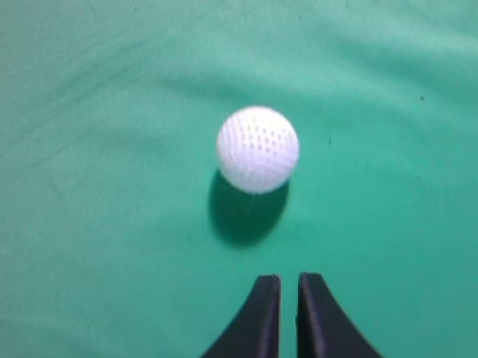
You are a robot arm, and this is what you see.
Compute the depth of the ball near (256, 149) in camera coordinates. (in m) 0.192
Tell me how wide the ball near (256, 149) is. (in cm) 3.8
